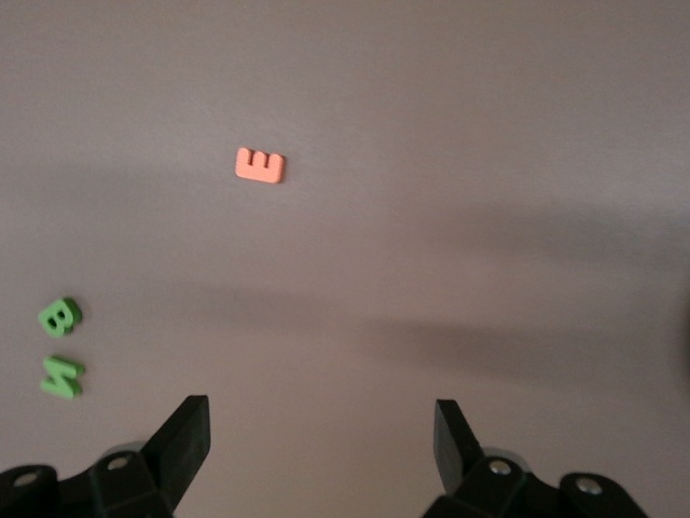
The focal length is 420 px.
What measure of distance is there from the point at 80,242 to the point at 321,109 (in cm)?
21.9

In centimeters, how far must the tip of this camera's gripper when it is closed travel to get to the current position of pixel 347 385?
15.5

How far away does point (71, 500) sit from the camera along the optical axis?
10.0cm

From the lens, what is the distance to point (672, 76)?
25.0 cm

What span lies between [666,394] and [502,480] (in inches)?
10.05

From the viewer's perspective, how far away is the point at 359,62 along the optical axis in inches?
10.86

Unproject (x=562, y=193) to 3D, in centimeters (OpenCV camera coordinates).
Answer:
(13.9, -4.5, 27.0)

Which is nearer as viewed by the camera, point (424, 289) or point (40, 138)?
point (424, 289)

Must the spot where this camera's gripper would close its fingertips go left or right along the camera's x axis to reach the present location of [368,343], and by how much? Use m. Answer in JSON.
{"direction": "right", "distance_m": 0.025}

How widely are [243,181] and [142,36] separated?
0.125 metres

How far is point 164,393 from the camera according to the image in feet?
1.121

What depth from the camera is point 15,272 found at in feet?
1.132

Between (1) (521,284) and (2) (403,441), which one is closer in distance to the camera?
(1) (521,284)

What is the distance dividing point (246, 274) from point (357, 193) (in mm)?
103

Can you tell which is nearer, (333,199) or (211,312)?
(333,199)

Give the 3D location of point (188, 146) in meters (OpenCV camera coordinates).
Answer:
(-0.117, -0.086, 0.303)

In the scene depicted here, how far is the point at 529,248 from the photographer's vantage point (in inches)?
10.98

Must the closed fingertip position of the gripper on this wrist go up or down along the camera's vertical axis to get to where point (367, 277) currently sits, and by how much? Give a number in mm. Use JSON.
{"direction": "up", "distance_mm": 52}

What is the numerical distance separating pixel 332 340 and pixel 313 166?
12.7 centimetres

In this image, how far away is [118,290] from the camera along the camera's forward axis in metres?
0.333

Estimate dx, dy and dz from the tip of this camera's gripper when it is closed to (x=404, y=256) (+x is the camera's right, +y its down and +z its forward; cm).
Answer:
(5.0, -6.7, 12.9)

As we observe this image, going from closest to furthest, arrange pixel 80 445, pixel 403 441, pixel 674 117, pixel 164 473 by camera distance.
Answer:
pixel 164 473 → pixel 674 117 → pixel 403 441 → pixel 80 445

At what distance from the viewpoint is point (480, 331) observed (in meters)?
0.293

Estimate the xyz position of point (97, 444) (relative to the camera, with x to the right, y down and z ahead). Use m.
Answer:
(-0.219, 0.157, 0.361)

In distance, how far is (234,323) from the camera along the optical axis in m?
0.321

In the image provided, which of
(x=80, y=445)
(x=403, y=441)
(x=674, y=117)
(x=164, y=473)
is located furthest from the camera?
(x=80, y=445)

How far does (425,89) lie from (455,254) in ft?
0.365
